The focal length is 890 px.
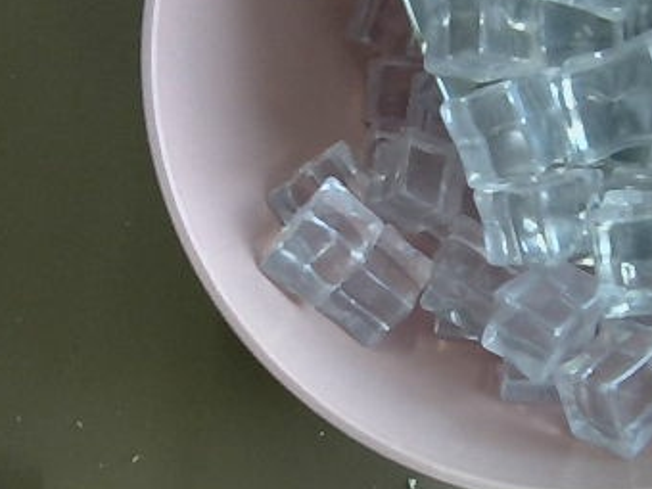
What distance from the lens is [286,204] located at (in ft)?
0.834

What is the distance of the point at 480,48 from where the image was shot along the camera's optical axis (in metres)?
0.208

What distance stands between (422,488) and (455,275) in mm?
99

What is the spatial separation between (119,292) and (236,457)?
0.072 metres

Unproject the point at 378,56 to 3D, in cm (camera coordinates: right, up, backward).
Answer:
(1.7, 5.9, -27.7)

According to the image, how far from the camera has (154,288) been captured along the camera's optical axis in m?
0.319

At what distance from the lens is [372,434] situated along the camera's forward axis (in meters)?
0.207

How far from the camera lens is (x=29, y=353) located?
328 mm

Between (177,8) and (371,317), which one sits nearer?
(177,8)

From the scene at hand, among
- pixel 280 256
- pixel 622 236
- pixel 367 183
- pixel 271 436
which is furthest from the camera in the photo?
pixel 271 436

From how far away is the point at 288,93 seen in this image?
265 mm

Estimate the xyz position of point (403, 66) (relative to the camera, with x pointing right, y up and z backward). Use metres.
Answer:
(0.023, 0.054, -0.267)

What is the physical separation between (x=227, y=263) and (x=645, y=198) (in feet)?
0.335

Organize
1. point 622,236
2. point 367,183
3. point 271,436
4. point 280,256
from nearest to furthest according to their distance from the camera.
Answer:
1. point 622,236
2. point 280,256
3. point 367,183
4. point 271,436

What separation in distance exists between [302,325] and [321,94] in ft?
0.263

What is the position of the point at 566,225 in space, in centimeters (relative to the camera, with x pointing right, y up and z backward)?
(5.7, 0.5, -20.7)

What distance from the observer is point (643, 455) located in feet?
0.691

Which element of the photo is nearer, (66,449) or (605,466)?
(605,466)

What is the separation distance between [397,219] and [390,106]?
4.2 centimetres

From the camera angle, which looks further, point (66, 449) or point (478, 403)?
point (66, 449)

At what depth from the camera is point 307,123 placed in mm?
273

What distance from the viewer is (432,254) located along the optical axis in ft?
0.822

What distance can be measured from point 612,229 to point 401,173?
6.0 cm
